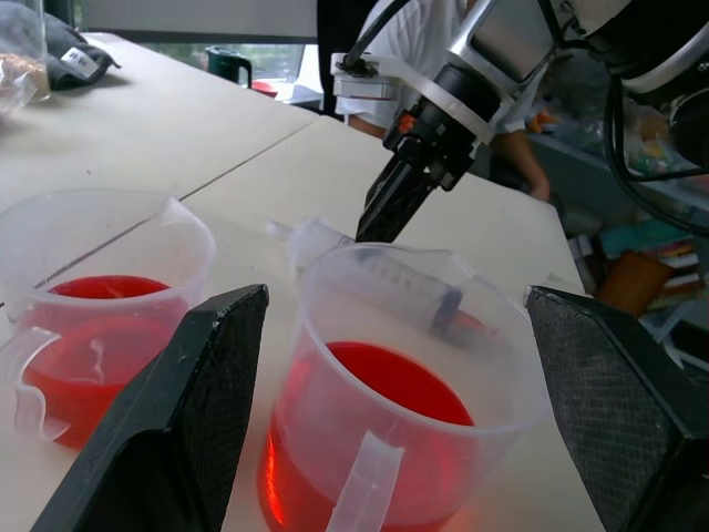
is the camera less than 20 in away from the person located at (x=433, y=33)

No.

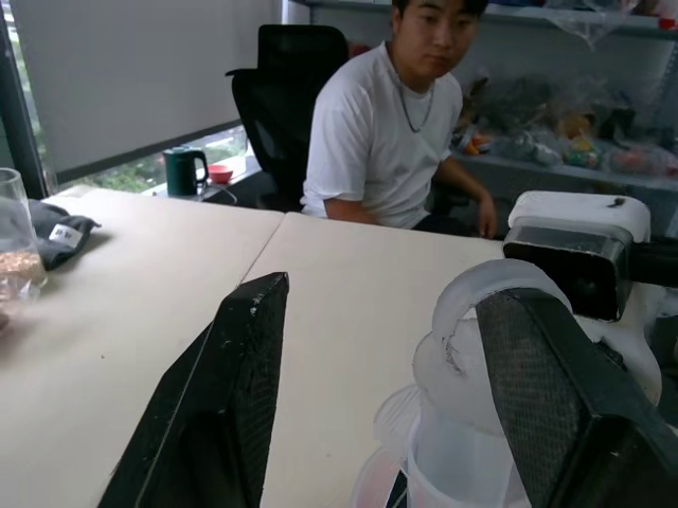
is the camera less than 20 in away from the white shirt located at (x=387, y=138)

No.

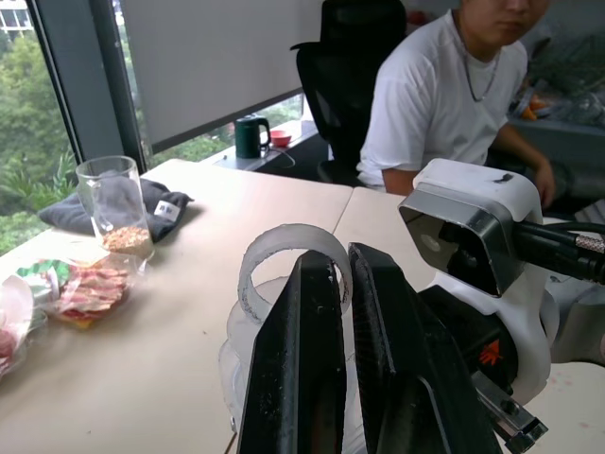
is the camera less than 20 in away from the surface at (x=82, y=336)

Yes.

